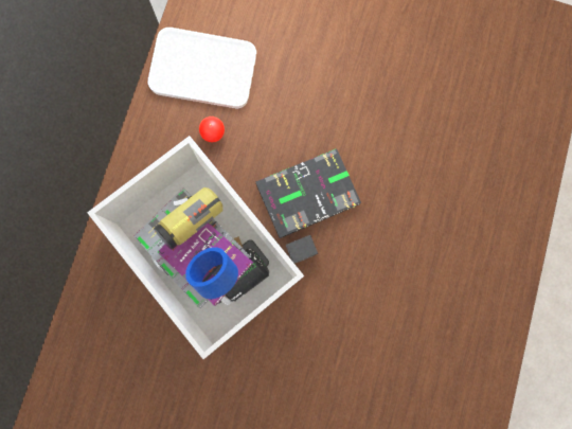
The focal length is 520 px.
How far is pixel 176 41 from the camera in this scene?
1315mm

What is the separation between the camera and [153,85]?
129.6cm

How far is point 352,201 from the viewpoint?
1247 mm

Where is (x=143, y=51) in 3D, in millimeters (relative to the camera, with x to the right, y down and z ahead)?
(-588, -673, 2175)

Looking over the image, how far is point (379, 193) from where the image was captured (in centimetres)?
127.6

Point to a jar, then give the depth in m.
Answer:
(189, 217), 1.088 m

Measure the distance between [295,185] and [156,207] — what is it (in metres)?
0.335

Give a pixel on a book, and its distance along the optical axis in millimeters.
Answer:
(307,193), 1247 millimeters

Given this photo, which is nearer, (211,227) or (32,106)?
(211,227)

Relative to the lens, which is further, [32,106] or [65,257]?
[65,257]

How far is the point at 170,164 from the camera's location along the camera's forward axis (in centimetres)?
114.2

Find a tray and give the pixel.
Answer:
(202, 68)

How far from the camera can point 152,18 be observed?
2162mm

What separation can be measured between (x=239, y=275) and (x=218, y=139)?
348mm

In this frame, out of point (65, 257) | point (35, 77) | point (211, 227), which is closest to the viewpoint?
point (211, 227)

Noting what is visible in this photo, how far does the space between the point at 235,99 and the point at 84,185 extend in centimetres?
95.2

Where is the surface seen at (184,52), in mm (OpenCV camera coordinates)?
(-252, -404, 1312)

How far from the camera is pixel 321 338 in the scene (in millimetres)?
1217

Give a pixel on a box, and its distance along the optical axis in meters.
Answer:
(302, 249), 1.205 meters

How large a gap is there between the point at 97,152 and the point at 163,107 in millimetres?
839

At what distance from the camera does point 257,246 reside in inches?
48.92
